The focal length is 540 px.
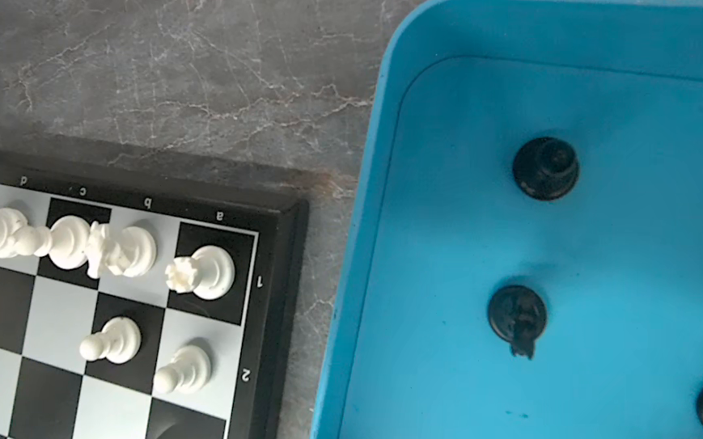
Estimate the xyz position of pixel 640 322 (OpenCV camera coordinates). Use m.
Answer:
(0.087, 0.029, 0.188)

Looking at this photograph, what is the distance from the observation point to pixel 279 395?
0.205 m

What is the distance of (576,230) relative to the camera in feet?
0.629

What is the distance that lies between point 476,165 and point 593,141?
37mm

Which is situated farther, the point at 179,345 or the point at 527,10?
the point at 179,345

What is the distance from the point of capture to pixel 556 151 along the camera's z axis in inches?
7.20

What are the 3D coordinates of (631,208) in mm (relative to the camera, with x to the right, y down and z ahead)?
(87, -4, 189)

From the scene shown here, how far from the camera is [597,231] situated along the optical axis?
0.625ft

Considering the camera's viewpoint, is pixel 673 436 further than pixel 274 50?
No

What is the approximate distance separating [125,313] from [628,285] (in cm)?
17.5

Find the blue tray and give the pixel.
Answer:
(438, 28)

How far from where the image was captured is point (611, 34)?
16.1 centimetres

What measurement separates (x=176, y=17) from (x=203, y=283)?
0.113 m

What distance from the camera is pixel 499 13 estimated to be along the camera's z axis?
0.508 ft

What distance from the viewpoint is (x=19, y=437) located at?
0.689 ft

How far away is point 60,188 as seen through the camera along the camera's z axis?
21.3 centimetres

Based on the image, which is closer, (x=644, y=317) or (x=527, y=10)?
(x=527, y=10)

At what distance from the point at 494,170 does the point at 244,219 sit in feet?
0.293
